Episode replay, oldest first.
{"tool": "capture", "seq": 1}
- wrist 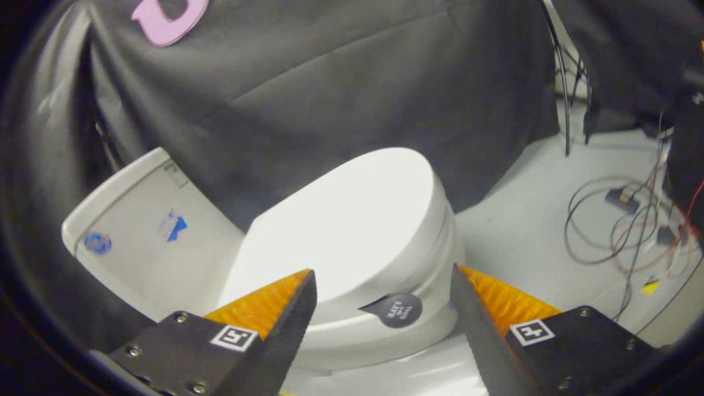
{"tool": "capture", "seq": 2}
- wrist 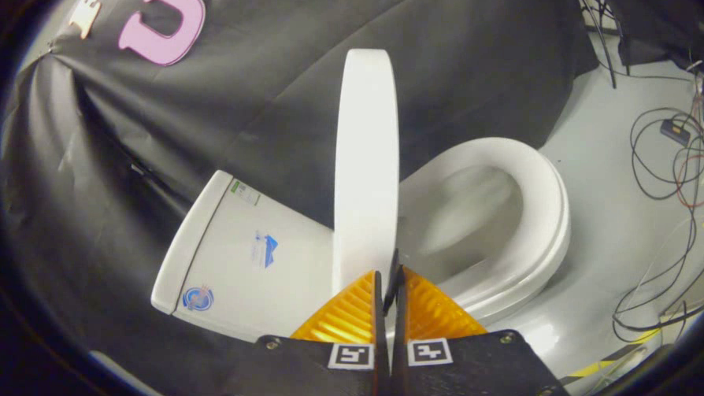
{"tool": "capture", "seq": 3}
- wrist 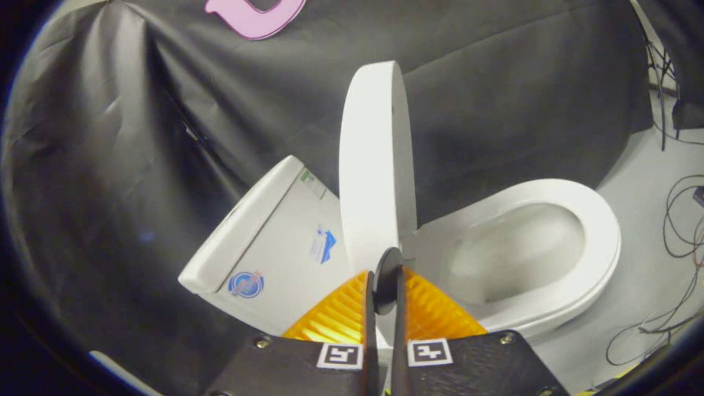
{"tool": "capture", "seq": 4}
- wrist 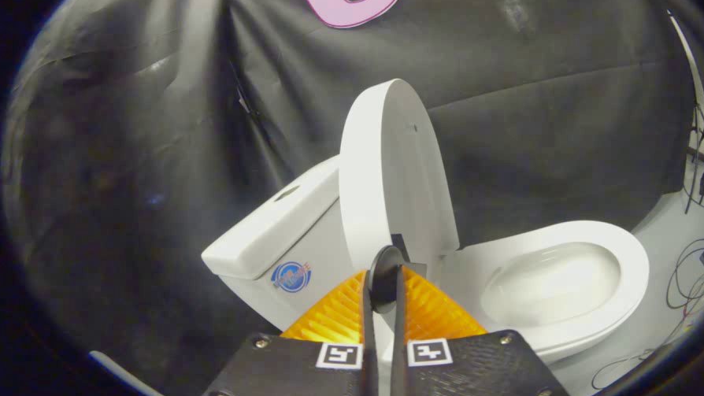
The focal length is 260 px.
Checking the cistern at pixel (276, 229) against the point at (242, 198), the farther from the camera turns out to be the point at (242, 198).
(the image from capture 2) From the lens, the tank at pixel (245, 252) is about four hundred twenty-eight millimetres away.
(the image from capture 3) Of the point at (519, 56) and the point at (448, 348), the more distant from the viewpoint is the point at (519, 56).
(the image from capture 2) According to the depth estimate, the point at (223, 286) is three hundred forty-four millimetres from the camera.
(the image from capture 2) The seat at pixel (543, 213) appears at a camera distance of two hundred seventy millimetres.
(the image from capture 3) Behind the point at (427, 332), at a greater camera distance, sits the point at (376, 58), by four hundred eighty-seven millimetres.
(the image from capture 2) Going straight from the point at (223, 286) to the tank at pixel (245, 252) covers ninety-six millimetres.
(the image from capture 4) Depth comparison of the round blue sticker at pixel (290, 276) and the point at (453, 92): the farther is the point at (453, 92).
